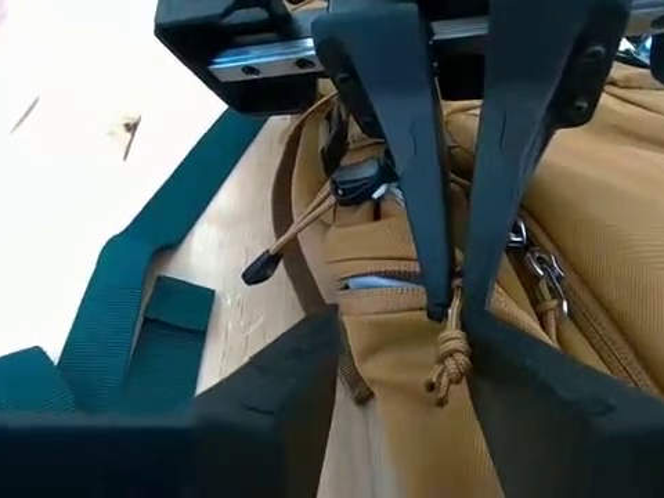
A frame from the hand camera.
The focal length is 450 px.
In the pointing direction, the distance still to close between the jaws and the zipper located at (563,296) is 5.8 centimeters.
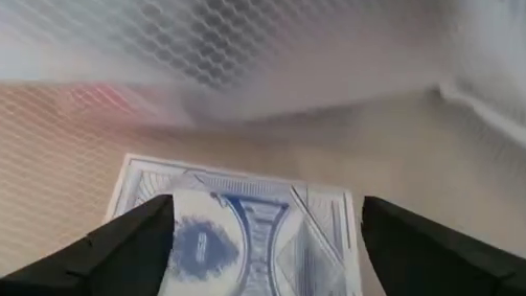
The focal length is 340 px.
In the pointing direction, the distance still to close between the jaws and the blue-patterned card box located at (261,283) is 0.8 centimeters.
